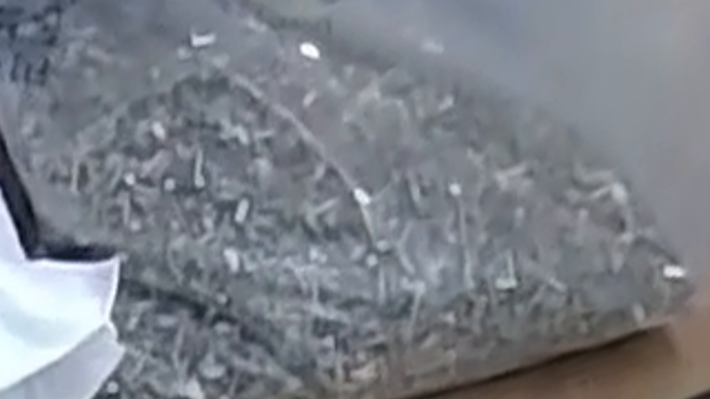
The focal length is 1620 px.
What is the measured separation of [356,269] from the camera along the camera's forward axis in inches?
15.36

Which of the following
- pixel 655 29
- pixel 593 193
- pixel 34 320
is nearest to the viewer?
pixel 34 320

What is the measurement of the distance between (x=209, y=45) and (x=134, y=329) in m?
0.07

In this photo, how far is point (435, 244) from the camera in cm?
39.8

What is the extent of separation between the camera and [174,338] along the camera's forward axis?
1.294 ft

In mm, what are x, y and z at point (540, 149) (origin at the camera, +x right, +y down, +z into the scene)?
(49, -13, 426)

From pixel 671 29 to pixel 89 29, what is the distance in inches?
6.63

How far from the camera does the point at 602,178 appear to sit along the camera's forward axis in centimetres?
41.8

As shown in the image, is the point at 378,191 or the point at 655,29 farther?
the point at 655,29

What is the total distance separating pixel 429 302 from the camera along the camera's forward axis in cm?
39.2

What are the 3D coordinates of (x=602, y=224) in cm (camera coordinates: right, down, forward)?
(6.3, 0.6, 41.1)

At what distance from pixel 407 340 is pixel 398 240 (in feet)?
0.08

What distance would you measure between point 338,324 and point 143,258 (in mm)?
51

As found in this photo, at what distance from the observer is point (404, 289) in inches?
15.43

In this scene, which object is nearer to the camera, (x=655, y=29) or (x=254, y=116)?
(x=254, y=116)

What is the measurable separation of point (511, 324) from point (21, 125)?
0.473 ft

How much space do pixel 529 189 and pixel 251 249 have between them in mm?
74

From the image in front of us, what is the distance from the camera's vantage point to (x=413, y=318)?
1.287 ft

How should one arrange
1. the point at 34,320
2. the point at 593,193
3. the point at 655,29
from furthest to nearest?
the point at 655,29 → the point at 593,193 → the point at 34,320

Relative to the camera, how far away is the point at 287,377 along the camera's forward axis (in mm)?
388

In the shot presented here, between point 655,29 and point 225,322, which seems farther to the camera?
point 655,29

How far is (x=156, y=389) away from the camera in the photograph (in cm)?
38.8

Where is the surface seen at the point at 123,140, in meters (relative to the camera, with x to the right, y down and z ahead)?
(-0.059, -0.015, 0.416)
